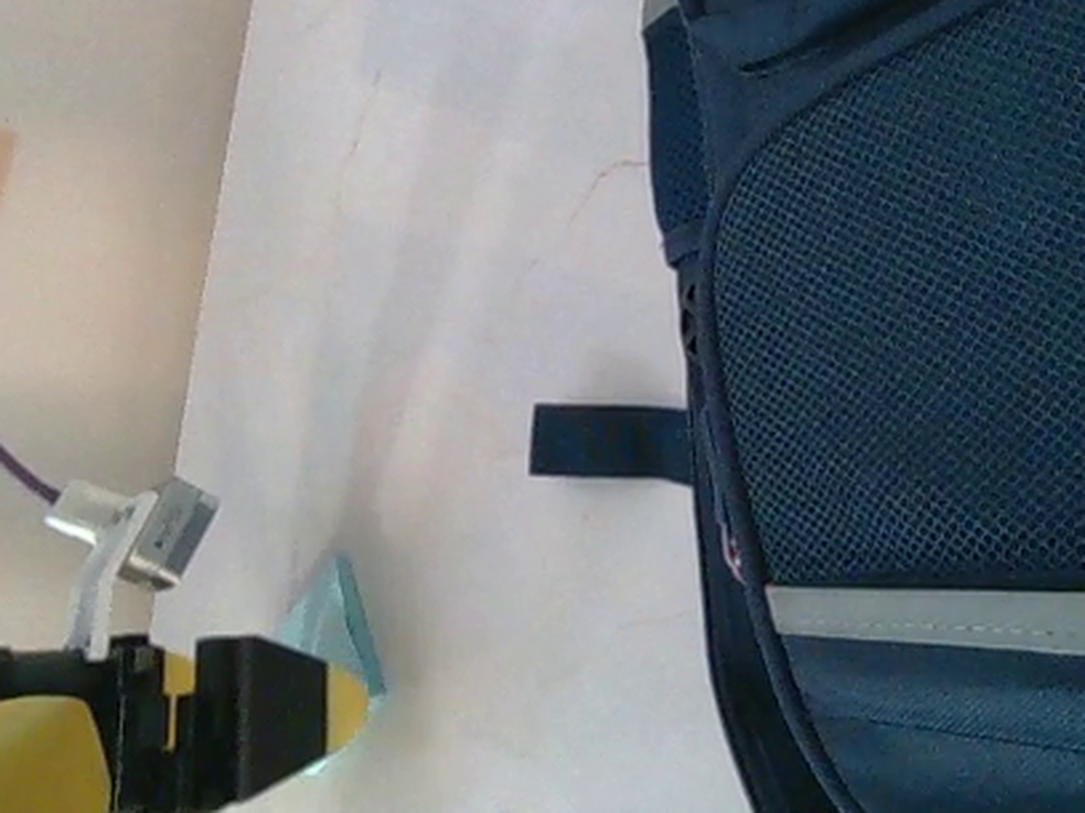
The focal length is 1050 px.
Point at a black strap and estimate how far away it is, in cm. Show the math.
Position in the image: (627, 443)
Edge pixels: (610, 477), (614, 405)
Size in pixels = √((614 − 610)² + (477 − 405)²) = 72 px
Real size ≈ 2.4 cm
Distance = focal length × real size / size in pixels = 1050 × 2.4 / 72 = 35.0 cm
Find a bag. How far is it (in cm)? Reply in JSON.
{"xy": [1054, 43], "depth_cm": 17.1}
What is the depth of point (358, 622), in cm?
48.5
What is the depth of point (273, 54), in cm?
66.6
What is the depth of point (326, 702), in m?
0.407
